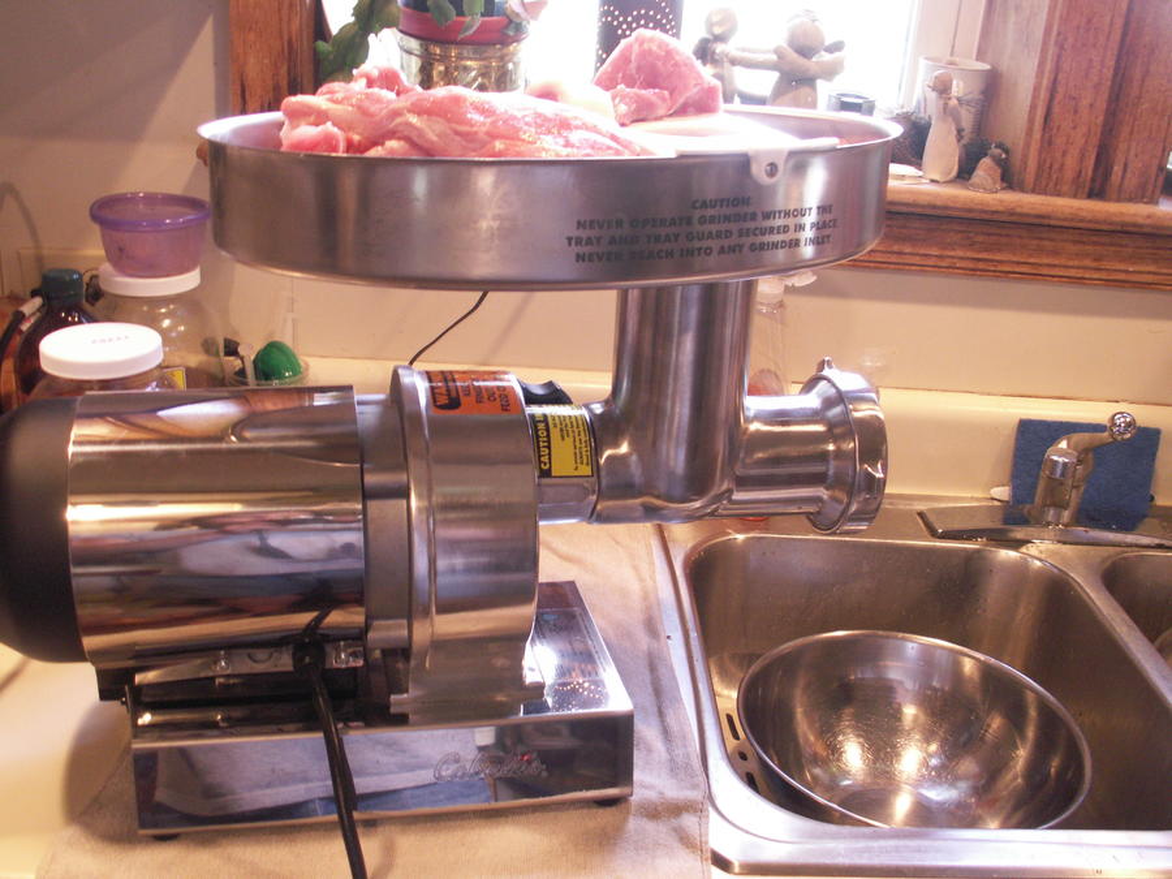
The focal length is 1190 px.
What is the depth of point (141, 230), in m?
1.00
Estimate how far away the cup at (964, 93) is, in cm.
118.4
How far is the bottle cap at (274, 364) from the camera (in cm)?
97.0
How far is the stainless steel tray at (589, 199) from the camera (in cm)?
64.6
